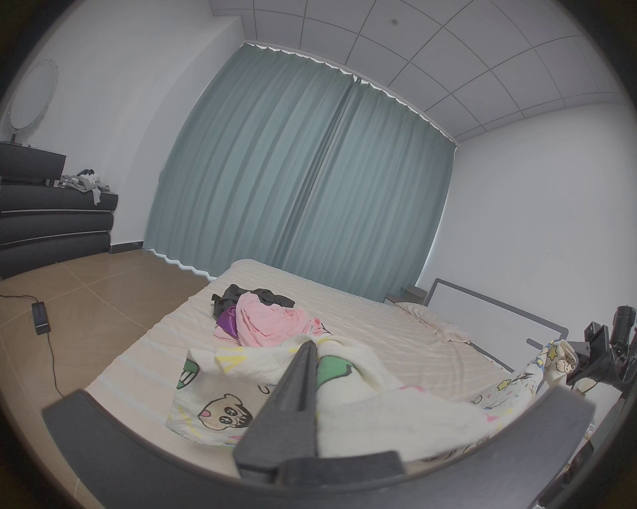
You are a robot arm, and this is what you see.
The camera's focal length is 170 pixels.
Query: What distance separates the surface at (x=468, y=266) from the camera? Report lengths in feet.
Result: I'd estimate 4.6 feet.
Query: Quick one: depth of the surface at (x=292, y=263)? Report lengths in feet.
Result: Its depth is about 5.7 feet.
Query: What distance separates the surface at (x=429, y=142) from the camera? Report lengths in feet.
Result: 5.9 feet.
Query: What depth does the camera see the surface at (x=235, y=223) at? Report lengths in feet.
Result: Close to 5.2 feet.
